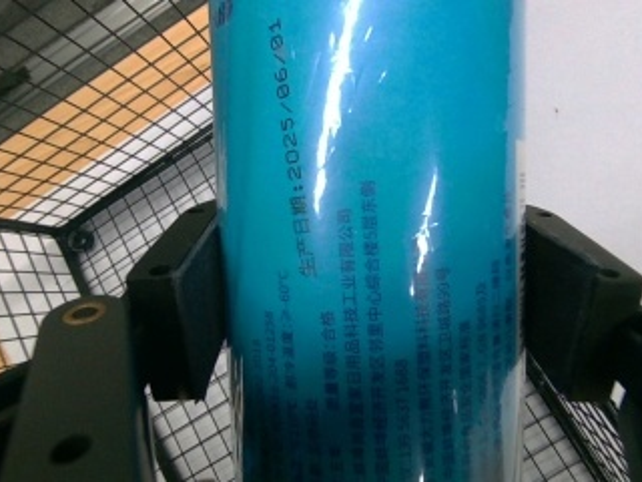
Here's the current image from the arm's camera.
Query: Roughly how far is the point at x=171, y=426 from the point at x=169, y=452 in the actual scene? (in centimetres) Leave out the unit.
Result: 1.4
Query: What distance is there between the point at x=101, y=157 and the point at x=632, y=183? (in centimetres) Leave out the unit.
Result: 30.2
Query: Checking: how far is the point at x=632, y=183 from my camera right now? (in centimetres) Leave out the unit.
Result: 22.1
